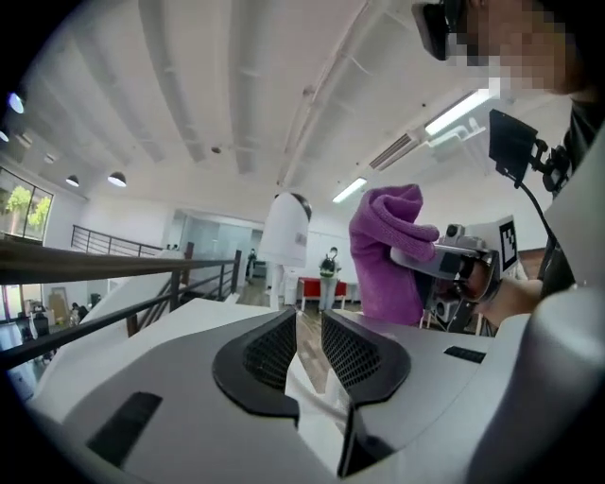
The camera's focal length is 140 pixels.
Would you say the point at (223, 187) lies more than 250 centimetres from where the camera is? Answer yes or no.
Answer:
Yes
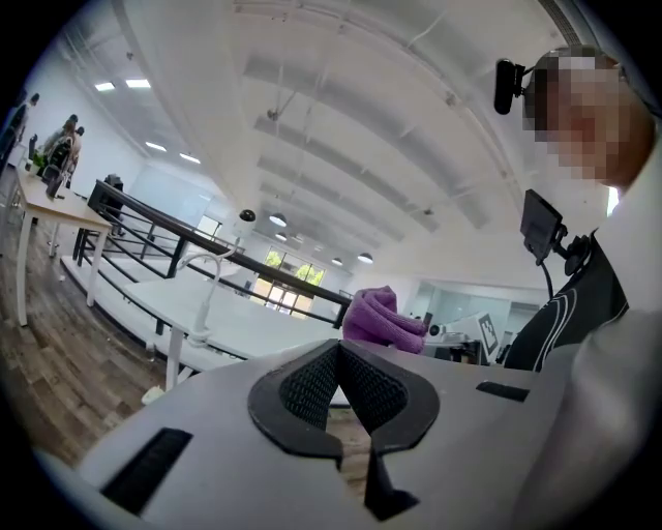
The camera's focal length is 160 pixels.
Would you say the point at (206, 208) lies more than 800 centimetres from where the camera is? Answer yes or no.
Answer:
No
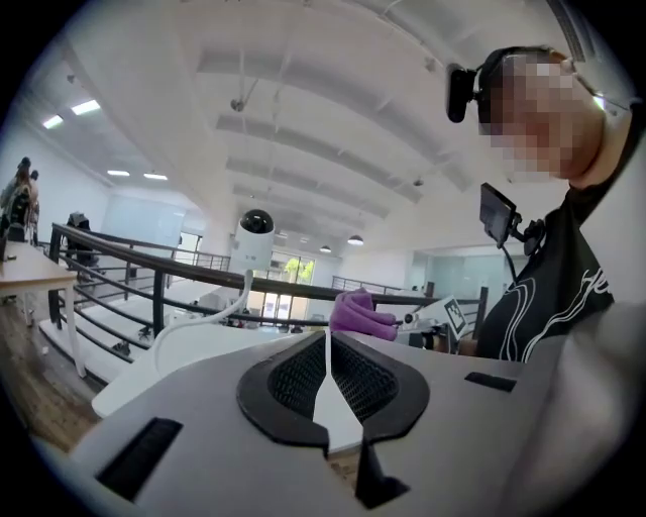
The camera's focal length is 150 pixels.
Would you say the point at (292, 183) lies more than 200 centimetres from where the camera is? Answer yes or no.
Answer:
Yes
